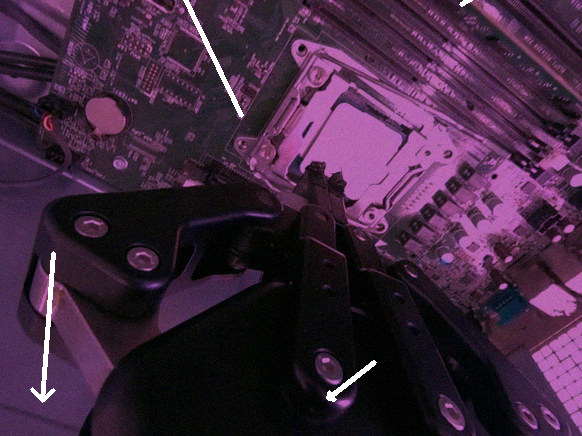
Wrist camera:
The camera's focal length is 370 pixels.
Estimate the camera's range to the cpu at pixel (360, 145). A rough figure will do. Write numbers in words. Eighteen centimetres
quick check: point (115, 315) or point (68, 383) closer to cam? Point (115, 315)
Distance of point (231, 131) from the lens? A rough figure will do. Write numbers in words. Nineteen centimetres
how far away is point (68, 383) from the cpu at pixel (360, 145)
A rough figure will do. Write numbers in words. Sixteen centimetres
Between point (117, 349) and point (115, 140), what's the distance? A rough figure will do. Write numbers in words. Sixteen centimetres
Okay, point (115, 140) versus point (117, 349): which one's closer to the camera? Point (117, 349)
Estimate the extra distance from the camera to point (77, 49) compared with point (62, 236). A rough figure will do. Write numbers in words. Ten centimetres
